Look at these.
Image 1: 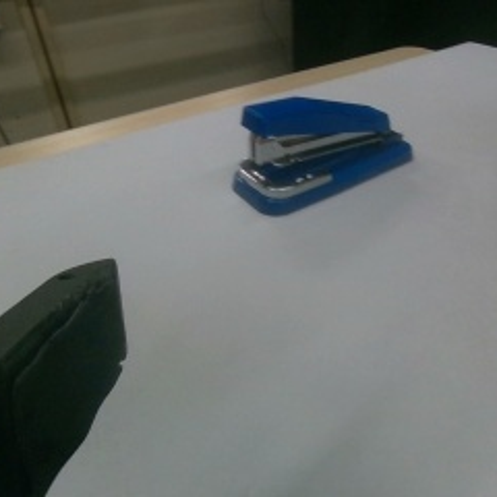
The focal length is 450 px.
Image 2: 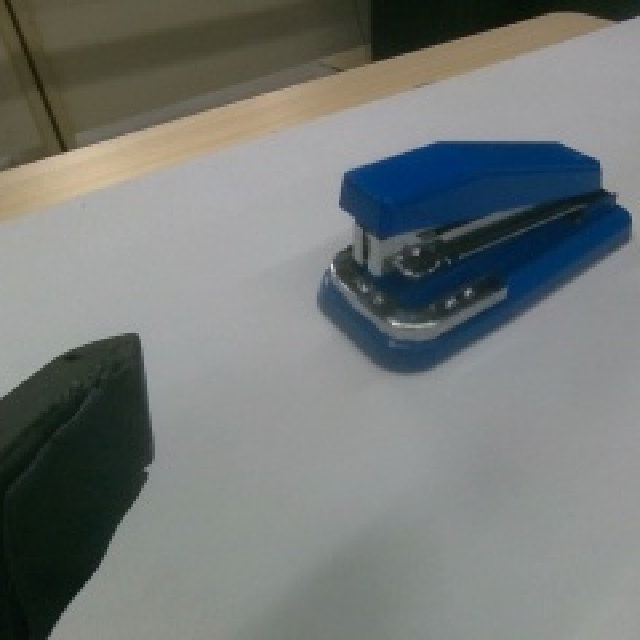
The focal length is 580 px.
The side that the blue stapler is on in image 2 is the right.
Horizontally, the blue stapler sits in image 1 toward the right.
